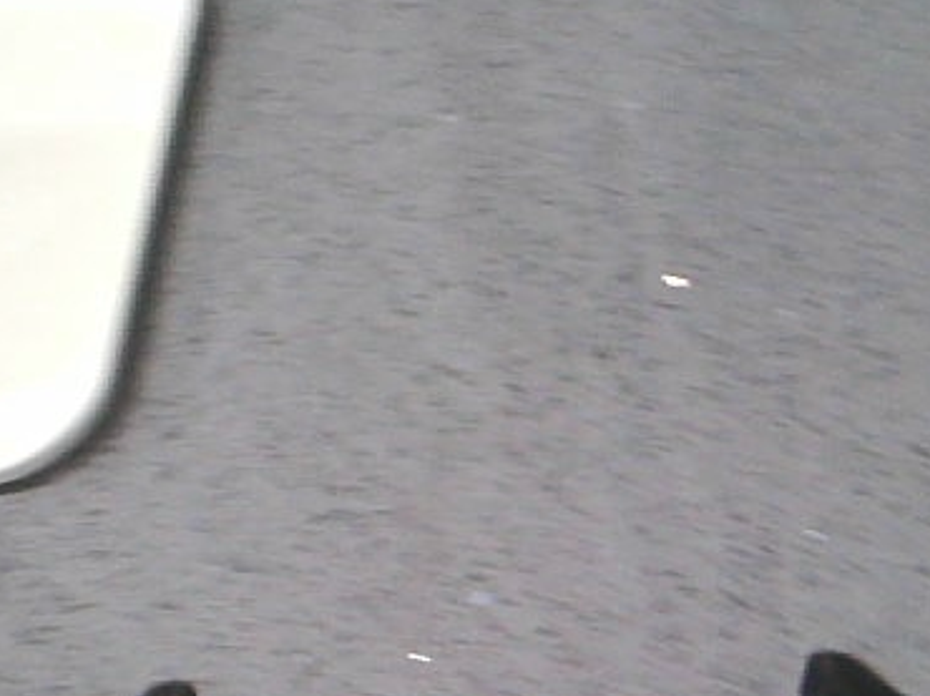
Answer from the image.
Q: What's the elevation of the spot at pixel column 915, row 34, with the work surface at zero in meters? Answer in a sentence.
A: Relative to the work surface, the height of the spot at pixel column 915, row 34 is 0.000 metres.
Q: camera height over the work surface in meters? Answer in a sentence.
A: The camera is 0.275 metres above the work surface.
